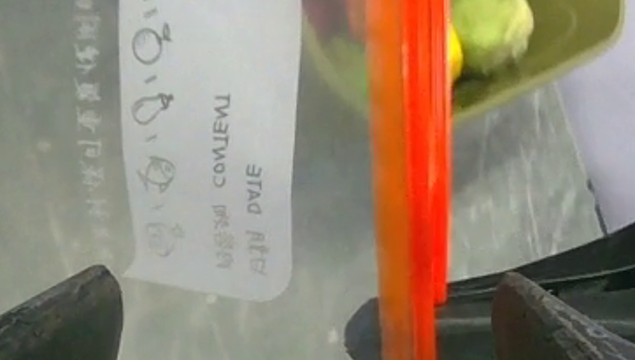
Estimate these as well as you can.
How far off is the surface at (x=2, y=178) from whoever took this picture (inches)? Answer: 16.7 in
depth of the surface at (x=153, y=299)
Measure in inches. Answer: 18.4 in
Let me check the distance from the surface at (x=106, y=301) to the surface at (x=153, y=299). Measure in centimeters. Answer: 33.9 cm
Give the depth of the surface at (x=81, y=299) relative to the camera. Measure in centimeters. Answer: 12.6 cm
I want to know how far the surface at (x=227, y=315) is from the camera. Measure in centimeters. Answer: 49.9 cm
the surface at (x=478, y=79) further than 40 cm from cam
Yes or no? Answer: yes
